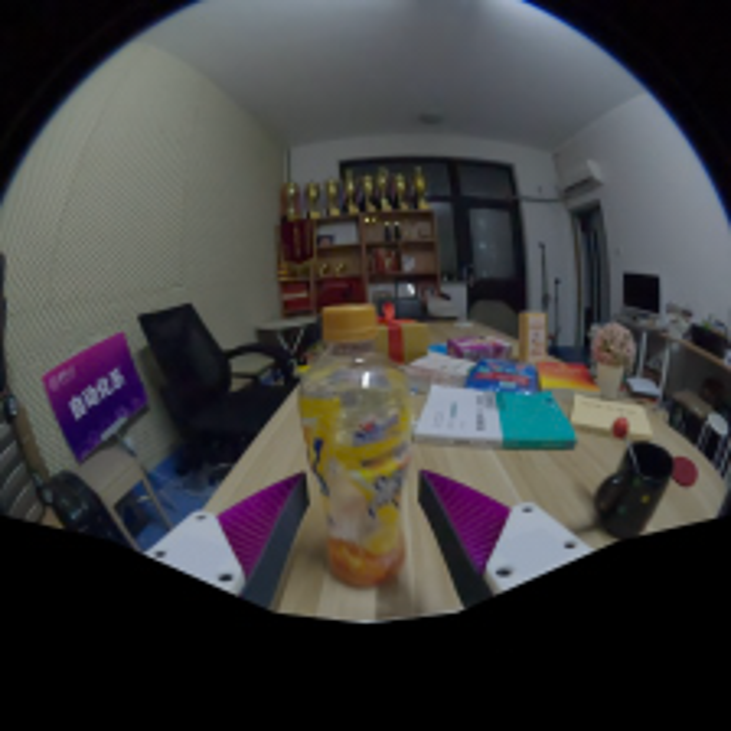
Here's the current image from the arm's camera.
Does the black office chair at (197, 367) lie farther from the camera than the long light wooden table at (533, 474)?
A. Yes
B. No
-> A.
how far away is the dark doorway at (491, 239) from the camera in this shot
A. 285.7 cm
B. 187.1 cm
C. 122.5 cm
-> A.
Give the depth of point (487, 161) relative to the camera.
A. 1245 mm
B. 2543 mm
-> B.
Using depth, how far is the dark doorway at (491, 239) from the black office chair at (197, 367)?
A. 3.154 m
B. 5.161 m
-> A.
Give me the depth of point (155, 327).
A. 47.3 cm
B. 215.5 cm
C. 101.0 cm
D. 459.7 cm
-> C.
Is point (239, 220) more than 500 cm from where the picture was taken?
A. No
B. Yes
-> A.
